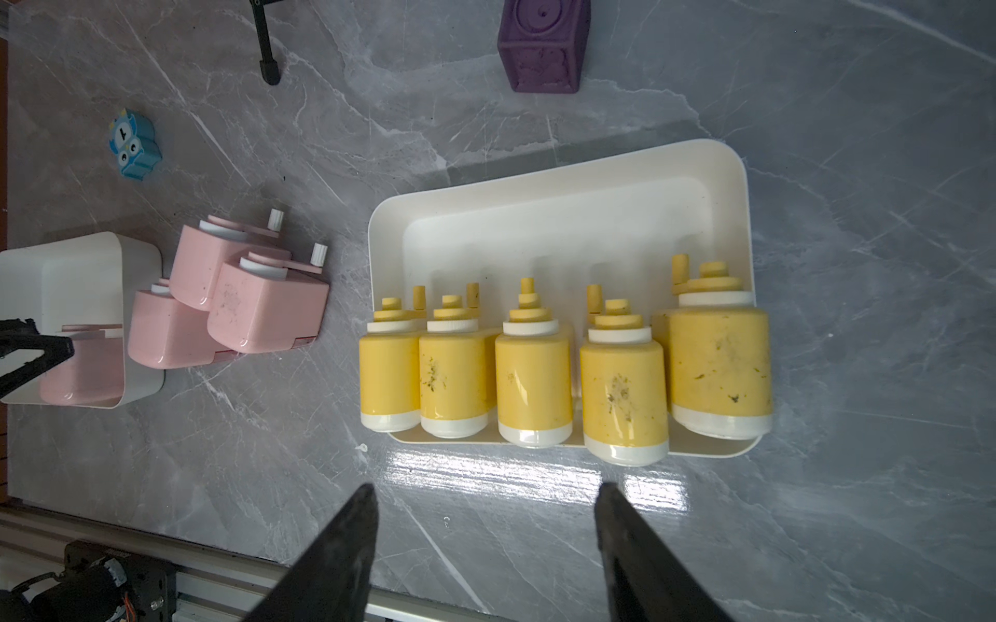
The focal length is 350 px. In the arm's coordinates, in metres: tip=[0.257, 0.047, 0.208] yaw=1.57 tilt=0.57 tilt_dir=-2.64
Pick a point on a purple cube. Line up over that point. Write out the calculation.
Purple cube: pixel (544, 27)
Going straight down, the gripper lands at: (546, 403)
Gap right in the image ≈ -0.006 m
Gap up in the image ≈ 0.231 m
Image right, in the arm's axes = (cos(yaw), sin(yaw)) = (cos(1.57), sin(1.57)) = (0.001, 1.000)
Image up, in the arm's axes = (-sin(yaw), cos(yaw)) = (-1.000, 0.001)
Move = gap right × image right + gap up × image up = -0.006 × (0.001, 1.000) + 0.231 × (-1.000, 0.001) = (-0.231, -0.006) m
New position = tip + move = (0.257, 0.047) + (-0.231, -0.006) = (0.026, 0.041) m
Distance to move = √((-0.231)² + (-0.006)²) = 0.231 m
Lined up before moving (within 0.02 m)? 0.231 ≥ 0.02, so no
